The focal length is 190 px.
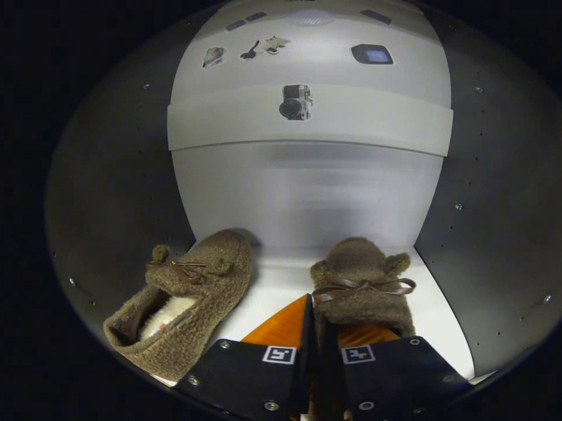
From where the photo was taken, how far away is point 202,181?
0.795ft

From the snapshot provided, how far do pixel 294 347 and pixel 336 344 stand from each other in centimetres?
2.0

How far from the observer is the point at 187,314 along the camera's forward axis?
0.337 ft

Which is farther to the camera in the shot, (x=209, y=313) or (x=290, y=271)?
(x=290, y=271)

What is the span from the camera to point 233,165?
0.742 ft

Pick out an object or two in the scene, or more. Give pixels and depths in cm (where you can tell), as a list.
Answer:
- white shelf (278, 292): 19.3 cm
- shoe cabinet (114, 193)

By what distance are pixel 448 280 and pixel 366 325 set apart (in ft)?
0.509

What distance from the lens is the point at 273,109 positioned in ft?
0.615

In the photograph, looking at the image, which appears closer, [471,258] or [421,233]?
[471,258]

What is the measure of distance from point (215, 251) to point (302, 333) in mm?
136

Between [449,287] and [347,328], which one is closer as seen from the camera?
[347,328]

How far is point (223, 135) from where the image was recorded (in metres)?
0.209

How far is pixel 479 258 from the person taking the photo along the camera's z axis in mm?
98

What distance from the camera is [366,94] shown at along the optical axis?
16.1 centimetres

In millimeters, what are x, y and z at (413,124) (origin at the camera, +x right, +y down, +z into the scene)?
(147, -121, 163)

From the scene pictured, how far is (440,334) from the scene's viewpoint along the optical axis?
100 mm

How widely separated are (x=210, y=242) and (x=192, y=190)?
0.096 meters

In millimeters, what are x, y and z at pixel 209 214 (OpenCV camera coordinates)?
(-105, 5, 266)
